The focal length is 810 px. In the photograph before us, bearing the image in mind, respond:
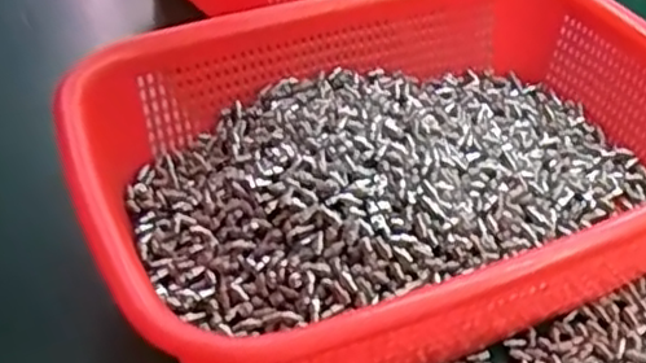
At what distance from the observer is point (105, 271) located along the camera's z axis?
0.901ft

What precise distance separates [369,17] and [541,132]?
0.113m

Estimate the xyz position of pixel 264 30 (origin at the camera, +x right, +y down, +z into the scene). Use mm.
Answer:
(-30, -78, 423)

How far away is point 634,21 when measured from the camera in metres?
0.403

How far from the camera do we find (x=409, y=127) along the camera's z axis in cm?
39.2

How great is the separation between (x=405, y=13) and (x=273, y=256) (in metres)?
0.174

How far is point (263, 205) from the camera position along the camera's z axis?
35.6cm

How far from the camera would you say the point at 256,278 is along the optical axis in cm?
34.3

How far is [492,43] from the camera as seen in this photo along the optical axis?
0.479 m

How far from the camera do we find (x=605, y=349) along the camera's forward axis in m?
0.336

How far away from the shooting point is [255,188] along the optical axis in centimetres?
36.1

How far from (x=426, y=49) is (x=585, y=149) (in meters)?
0.108

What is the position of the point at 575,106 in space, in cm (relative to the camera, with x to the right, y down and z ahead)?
(14.4, -4.2, 45.2)

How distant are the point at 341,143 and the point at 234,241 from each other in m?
0.064

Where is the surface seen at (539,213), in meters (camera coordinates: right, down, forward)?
(0.103, 0.015, 0.382)

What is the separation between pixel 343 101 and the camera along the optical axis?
0.408 metres

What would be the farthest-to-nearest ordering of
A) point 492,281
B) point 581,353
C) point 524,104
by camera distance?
point 524,104, point 581,353, point 492,281

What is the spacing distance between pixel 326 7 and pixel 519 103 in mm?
124

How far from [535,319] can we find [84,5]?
444 millimetres

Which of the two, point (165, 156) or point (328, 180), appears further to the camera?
point (165, 156)

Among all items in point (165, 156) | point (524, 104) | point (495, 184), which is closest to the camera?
point (495, 184)

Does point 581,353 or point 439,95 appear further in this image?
point 439,95
